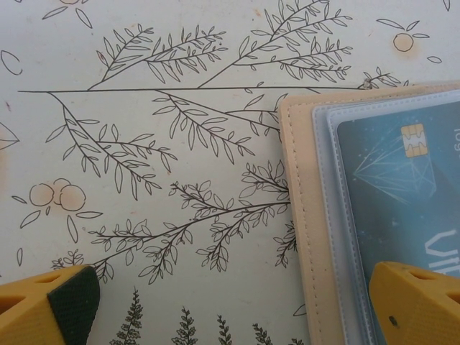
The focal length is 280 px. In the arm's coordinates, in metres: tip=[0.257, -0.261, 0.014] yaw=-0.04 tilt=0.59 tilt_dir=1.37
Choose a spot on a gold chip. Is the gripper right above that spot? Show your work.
Gold chip: pixel (411, 139)
Where the gripper would land: (230, 273)
Gap right in the image ≈ 0.061 m
Gap up in the image ≈ 0.045 m
Image right, in the arm's axes = (cos(yaw), sin(yaw)) = (cos(-0.04), sin(-0.04)) = (0.999, -0.040)
Image up, in the arm's axes = (-sin(yaw), cos(yaw)) = (0.040, 0.999)
Move = gap right · image right + gap up · image up = 0.061 · (0.999, -0.040) + 0.045 · (0.040, 0.999) = (0.063, 0.043) m
Goal = tip + move = (0.257, -0.261) + (0.063, 0.043) = (0.320, -0.218) m
Distance to move = √(0.063² + 0.043²) = 0.076 m
Lined up (within 0.02 m)? 0.076 ≥ 0.02, so no
